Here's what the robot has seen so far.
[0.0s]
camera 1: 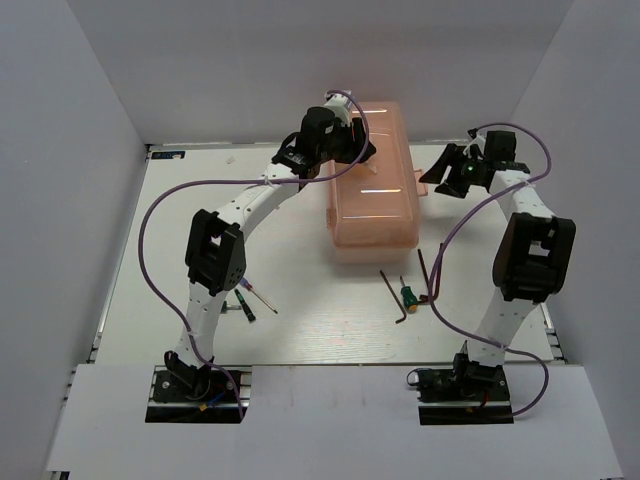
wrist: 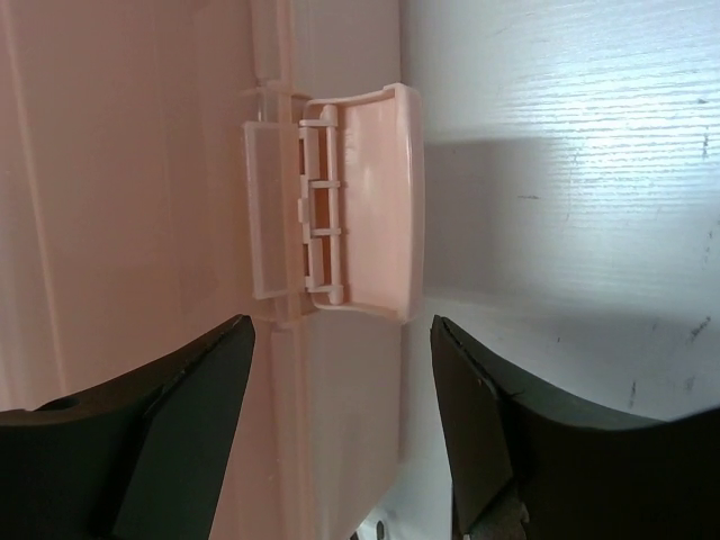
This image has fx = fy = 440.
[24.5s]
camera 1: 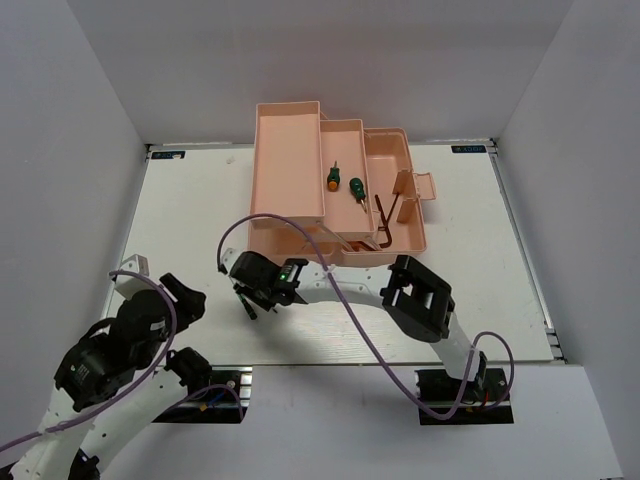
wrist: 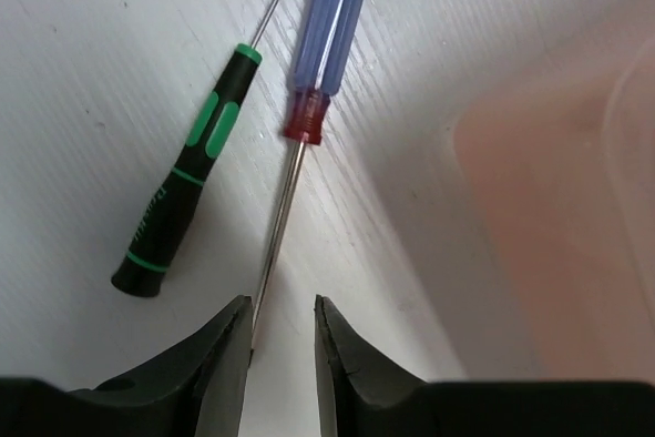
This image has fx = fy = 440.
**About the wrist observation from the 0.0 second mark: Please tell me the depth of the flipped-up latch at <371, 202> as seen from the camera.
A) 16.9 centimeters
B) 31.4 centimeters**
A

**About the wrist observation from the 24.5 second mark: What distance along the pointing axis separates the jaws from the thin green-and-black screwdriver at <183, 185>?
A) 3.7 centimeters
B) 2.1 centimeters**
A

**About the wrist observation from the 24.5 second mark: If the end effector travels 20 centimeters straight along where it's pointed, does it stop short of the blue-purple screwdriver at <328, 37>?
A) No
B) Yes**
A

